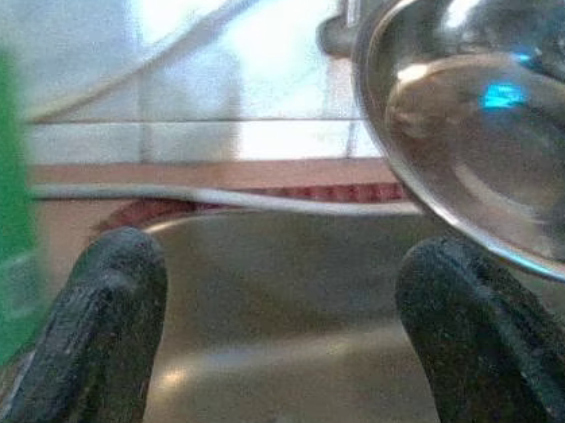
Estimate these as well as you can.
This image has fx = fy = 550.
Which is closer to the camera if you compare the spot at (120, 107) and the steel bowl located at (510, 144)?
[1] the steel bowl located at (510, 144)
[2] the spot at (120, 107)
[1]

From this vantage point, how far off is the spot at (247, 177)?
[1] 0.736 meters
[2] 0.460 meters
[2]

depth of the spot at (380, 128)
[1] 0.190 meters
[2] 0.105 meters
[1]

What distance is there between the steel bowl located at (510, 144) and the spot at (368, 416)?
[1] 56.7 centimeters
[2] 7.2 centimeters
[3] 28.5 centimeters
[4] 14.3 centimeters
[3]

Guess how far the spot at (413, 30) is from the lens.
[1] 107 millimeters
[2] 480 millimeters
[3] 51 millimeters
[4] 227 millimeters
[4]

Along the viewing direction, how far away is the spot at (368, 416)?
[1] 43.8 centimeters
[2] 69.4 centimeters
[1]

